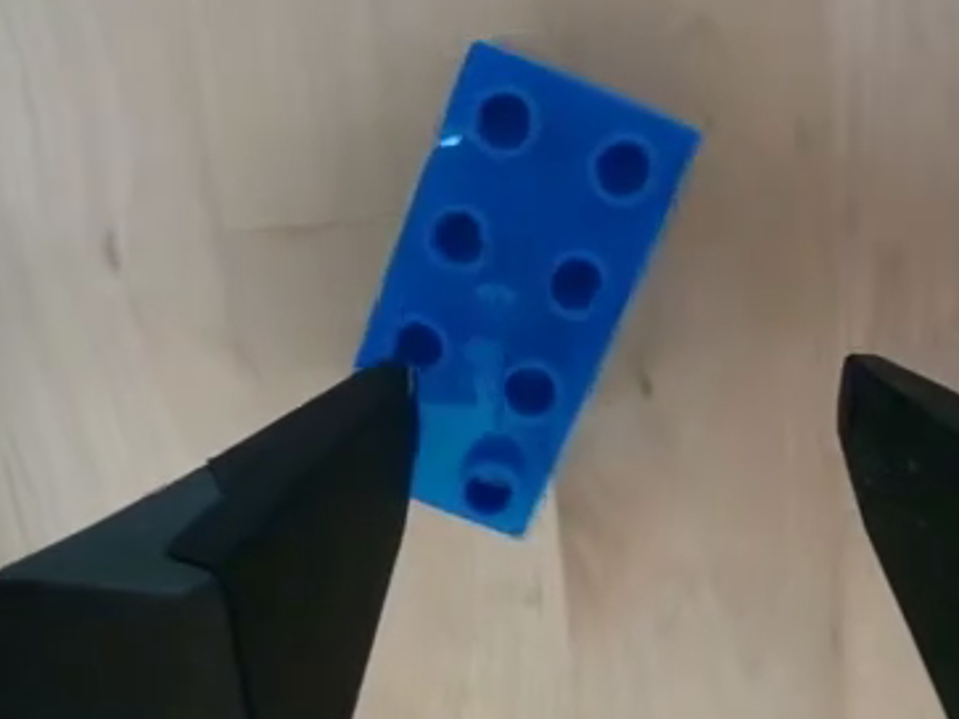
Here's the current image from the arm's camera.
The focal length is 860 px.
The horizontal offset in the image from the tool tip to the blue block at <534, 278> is 1.3 centimeters to the left.
